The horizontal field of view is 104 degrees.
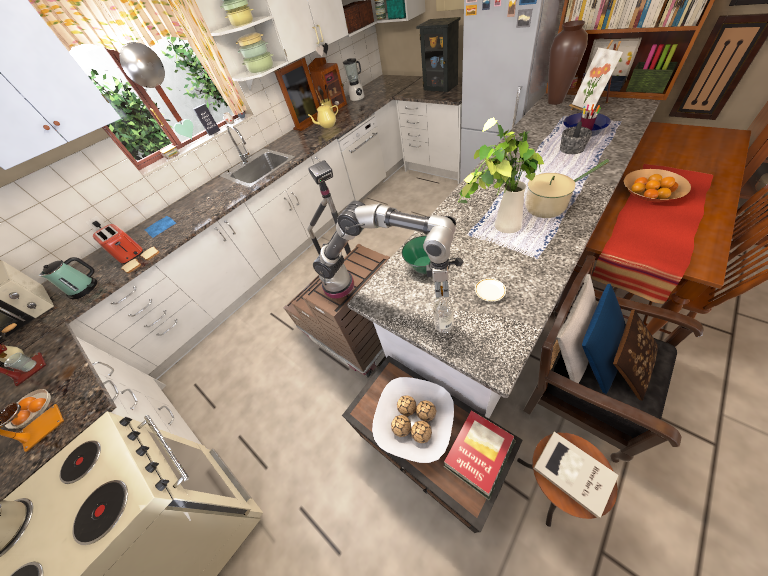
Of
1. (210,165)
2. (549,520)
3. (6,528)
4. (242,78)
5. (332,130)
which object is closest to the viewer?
(6,528)

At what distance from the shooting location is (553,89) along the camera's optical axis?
8.102ft

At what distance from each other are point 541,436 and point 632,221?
1.38 metres

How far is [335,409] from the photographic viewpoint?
2.13 meters

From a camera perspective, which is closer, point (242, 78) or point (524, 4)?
point (524, 4)

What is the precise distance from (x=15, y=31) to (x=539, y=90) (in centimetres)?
352.2

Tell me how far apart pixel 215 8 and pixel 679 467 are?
4.32 metres

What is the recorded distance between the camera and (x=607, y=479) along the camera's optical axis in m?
1.24

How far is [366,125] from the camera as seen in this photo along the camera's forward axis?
10.525 ft

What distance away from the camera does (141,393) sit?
6.370 feet

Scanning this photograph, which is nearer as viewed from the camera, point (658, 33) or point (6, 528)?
point (6, 528)

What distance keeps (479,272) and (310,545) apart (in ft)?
5.80

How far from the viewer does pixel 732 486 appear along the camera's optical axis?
152.7cm

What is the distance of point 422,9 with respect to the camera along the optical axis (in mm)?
3058

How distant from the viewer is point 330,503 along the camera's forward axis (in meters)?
1.78

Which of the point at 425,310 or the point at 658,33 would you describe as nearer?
the point at 425,310

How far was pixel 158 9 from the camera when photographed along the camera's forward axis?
6.745ft

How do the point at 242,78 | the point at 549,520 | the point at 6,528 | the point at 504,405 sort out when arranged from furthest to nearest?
the point at 242,78 > the point at 504,405 > the point at 549,520 > the point at 6,528

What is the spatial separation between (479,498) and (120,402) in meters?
1.88

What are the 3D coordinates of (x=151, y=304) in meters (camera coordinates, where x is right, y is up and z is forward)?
(-1.740, -0.123, 2.243)

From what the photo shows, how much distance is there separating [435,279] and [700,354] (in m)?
2.12

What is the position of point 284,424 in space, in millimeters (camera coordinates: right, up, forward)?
(-707, -969, 2129)

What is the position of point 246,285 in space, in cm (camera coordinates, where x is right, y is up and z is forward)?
(-129.6, 2.4, 282.5)
